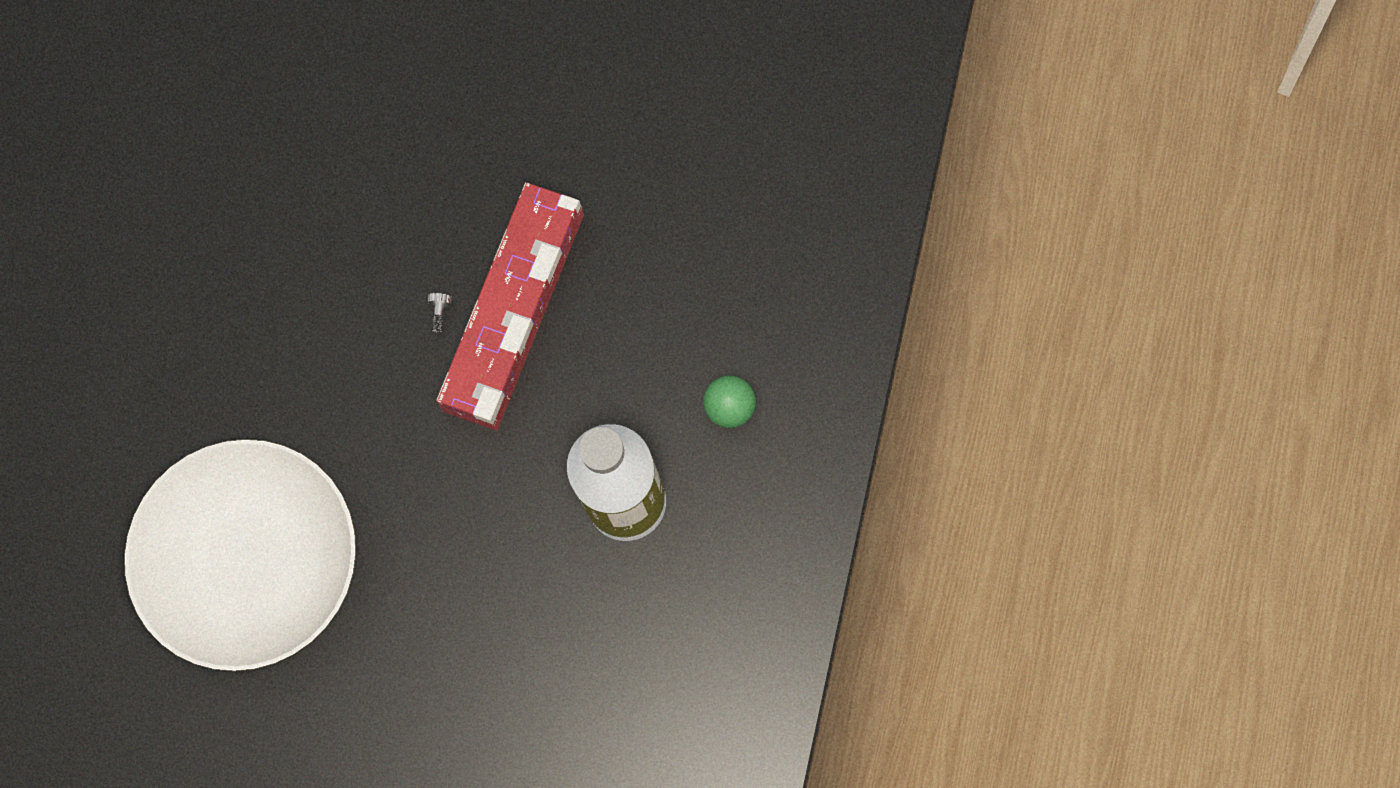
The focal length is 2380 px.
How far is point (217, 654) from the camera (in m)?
1.768
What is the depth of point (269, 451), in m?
1.792
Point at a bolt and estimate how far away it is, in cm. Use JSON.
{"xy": [439, 309], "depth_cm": 184.0}
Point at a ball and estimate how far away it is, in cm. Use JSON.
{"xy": [729, 401], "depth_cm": 178.0}
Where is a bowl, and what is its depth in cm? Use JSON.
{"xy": [239, 555], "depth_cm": 181.2}
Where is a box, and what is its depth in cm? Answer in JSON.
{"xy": [510, 306], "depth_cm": 181.2}
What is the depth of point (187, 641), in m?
1.771
